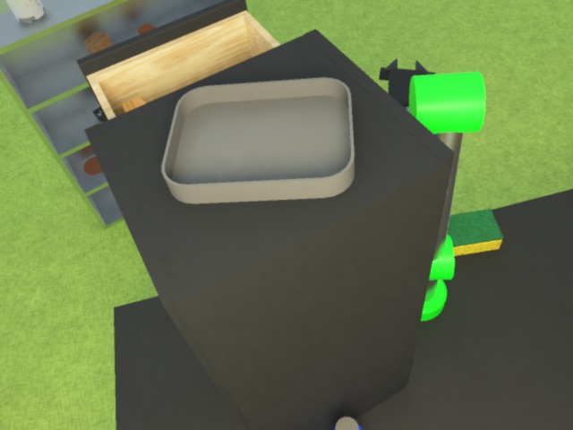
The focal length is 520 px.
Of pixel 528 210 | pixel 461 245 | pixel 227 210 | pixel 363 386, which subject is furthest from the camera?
pixel 528 210

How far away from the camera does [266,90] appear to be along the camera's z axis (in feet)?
1.491

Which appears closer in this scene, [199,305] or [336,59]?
[199,305]

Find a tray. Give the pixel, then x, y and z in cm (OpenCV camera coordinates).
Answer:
(261, 141), at (-2.1, -6.1, 43.1)

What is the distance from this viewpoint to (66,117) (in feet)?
5.832

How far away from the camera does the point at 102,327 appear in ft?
5.686

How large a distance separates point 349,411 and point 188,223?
1.577ft

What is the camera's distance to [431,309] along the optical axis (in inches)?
33.48

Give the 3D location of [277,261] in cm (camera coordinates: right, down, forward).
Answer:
(-0.7, 3.4, 37.6)

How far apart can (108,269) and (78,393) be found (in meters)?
0.448

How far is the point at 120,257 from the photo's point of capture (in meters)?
1.899

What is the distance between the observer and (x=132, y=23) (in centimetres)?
169.1

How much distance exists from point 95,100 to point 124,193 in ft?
5.014

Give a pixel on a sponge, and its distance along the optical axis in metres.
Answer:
(474,232), 0.926 metres

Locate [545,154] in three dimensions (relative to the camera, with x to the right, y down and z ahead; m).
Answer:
(0.978, -0.228, 1.952)

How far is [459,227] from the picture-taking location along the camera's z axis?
0.936m

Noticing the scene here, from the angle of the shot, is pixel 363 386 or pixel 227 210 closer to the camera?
pixel 227 210

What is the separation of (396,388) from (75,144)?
1336mm

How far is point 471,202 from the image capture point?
186.2cm
